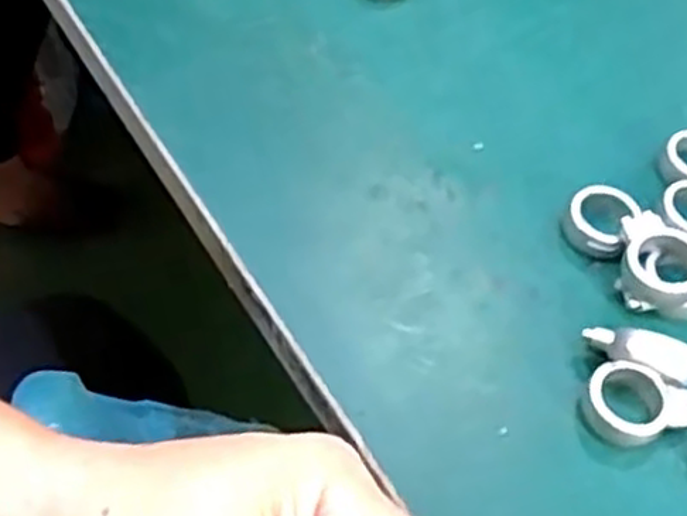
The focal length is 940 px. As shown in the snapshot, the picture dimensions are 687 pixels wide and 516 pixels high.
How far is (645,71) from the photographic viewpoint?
15.53 inches

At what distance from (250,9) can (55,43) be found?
2.842 feet

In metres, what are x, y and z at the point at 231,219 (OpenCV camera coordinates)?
(-0.039, -0.013, 0.324)

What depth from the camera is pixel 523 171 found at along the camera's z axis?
0.355 m

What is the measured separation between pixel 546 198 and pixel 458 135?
0.041 metres

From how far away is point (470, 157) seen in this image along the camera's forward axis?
355mm

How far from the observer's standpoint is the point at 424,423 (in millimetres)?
289

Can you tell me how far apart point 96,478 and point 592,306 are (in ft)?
0.604

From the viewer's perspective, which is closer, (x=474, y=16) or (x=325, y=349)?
(x=325, y=349)

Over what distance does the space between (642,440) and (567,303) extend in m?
0.056

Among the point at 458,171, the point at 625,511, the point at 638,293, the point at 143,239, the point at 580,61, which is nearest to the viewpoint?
the point at 625,511

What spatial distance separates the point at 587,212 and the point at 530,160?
1.34 inches

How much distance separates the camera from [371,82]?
14.54 inches

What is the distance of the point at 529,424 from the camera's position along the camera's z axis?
29.3 cm

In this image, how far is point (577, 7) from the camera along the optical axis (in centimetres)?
41.6

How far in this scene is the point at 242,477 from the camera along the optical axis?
21.2 cm

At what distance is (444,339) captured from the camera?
0.310 meters

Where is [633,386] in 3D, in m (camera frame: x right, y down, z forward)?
(0.092, 0.041, 0.299)

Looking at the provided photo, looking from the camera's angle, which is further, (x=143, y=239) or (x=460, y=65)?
(x=143, y=239)

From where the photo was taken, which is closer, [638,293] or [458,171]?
[638,293]

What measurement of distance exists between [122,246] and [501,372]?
97.4 centimetres

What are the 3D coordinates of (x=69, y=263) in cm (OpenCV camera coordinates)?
(-35.1, 0.8, 118.7)

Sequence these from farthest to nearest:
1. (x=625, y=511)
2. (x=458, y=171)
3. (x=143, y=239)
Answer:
(x=143, y=239) → (x=458, y=171) → (x=625, y=511)
